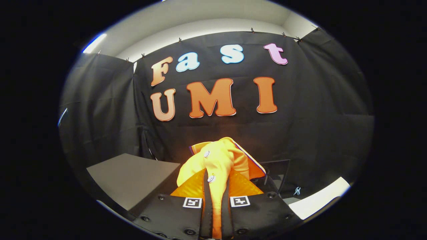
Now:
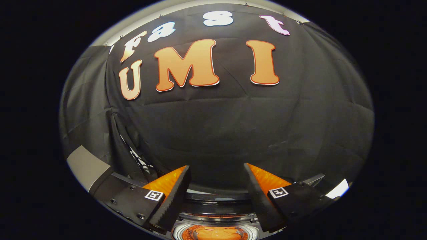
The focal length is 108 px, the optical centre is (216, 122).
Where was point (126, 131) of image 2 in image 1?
[154, 145]
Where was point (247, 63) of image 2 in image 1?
[254, 97]
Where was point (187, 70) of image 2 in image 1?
[214, 103]
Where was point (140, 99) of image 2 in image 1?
[173, 121]
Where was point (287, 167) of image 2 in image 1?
[289, 173]
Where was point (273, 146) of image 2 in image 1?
[275, 156]
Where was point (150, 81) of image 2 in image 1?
[184, 108]
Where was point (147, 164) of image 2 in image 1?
hidden
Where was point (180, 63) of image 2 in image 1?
[208, 98]
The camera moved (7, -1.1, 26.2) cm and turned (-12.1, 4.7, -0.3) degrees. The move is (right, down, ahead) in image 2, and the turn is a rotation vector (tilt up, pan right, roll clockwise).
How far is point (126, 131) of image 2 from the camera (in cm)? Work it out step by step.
In image 1: (154, 145)
Lens distortion: too large to triangulate
Depth: about 73.5 cm
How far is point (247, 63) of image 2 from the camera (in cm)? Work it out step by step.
In image 1: (254, 97)
Lens distortion: too large to triangulate
Depth: about 47.5 cm
